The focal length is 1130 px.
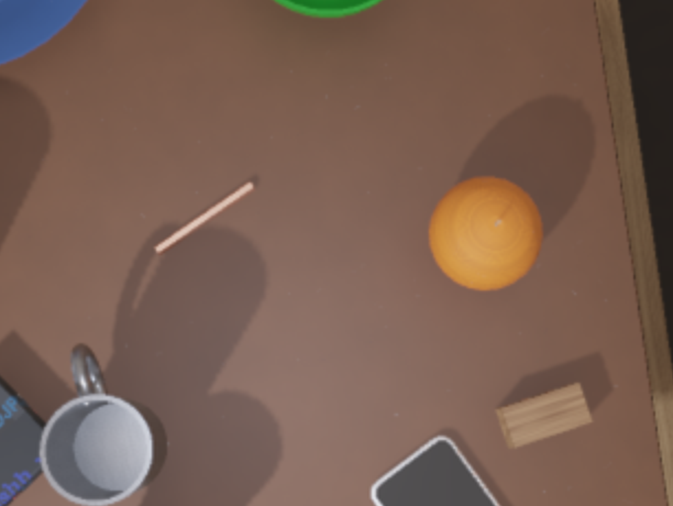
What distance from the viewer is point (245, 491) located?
30.55 inches

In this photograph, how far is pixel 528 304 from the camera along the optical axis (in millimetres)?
808

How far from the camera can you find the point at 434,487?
0.776 m

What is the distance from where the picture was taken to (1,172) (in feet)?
2.622

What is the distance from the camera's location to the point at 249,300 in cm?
79.6
